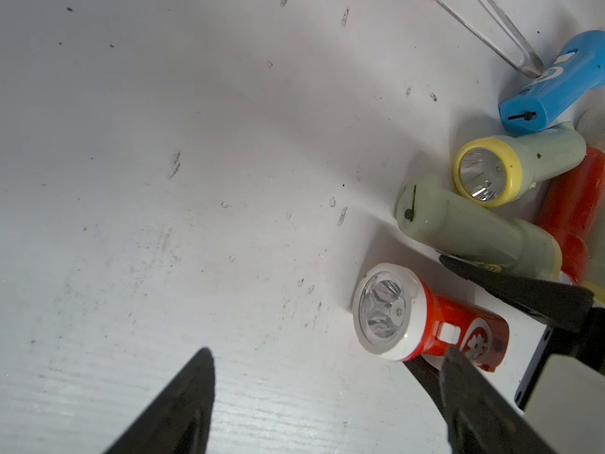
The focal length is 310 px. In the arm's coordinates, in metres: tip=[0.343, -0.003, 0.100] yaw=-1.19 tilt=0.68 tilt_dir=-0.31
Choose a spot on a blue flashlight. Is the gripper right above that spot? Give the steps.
Blue flashlight: pixel (567, 89)
Where the gripper would land: (253, 287)
Offset right in the picture ≈ 0.229 m
Offset up in the picture ≈ 0.123 m
Picture right, in the arm's axes = (cos(yaw), sin(yaw)) = (cos(-1.19), sin(-1.19)) = (0.372, -0.928)
Picture up, in the arm's axes = (-sin(yaw), cos(yaw)) = (0.928, 0.372)
Move = offset right × picture right + offset up × picture up = 0.229 × (0.372, -0.928) + 0.123 × (0.928, 0.372) = (0.199, -0.167) m
Goal = tip + move = (0.343, -0.003) + (0.199, -0.167) = (0.542, -0.170) m
Length of the move = √(0.199² + (-0.167)²) = 0.260 m
Lined up (within 0.02 m)? 0.260 ≥ 0.02, so no
